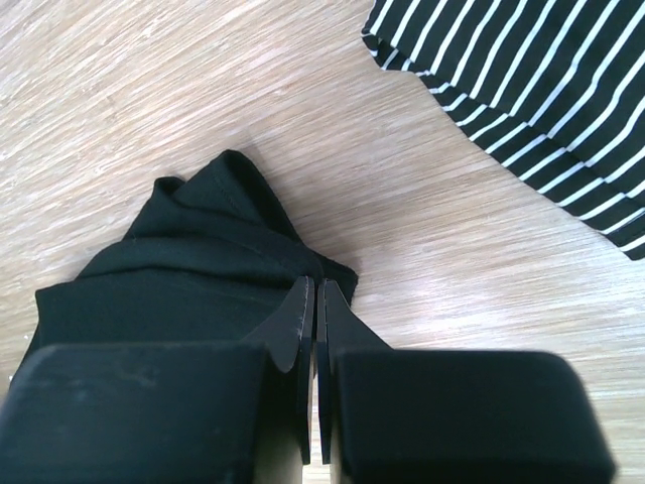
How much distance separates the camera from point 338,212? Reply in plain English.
From the lens, point 338,212 is about 22.7 centimeters away.
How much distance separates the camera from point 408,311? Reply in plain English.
From the lens, point 408,311 is about 22.6 centimeters away.
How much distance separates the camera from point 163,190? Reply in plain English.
From the lens, point 163,190 is about 26.2 centimeters away.
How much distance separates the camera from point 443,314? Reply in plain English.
From the lens, point 443,314 is about 21.9 centimeters away.
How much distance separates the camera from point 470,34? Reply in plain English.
From the lens, point 470,34 is about 15.5 centimeters away.
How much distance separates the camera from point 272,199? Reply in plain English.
From the lens, point 272,199 is about 23.8 centimeters away.
